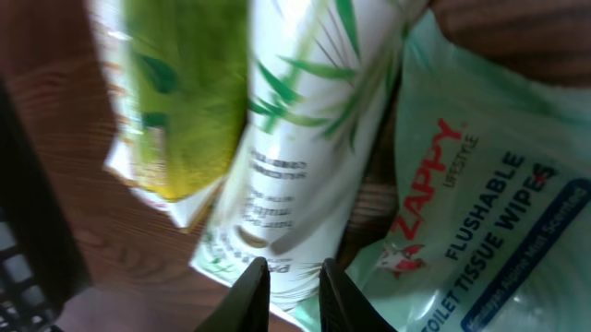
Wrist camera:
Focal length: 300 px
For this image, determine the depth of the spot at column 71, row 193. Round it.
30 cm
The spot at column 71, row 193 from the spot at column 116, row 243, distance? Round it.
8 cm
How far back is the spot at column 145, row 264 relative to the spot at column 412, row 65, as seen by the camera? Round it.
17 cm
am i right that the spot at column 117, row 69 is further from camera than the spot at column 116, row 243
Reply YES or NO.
NO
